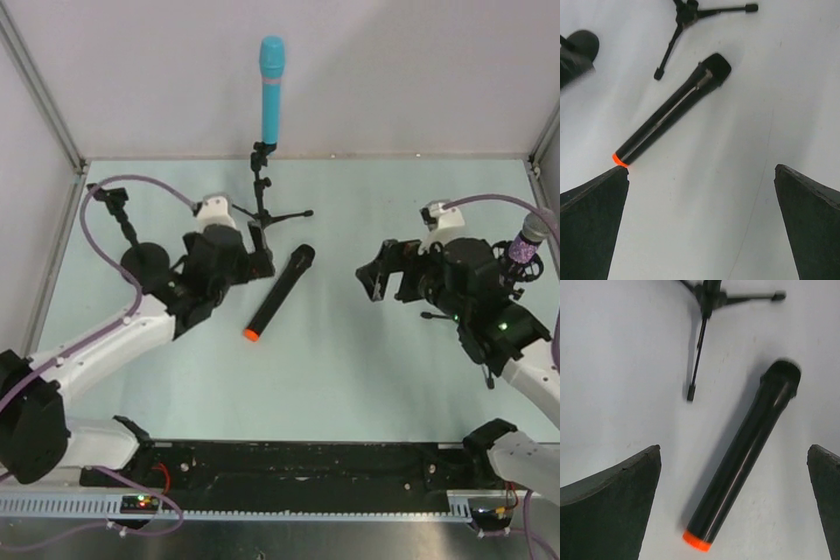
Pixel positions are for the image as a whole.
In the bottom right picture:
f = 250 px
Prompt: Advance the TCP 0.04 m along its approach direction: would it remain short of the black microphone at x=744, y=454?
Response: yes

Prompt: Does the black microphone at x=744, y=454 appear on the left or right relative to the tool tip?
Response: right

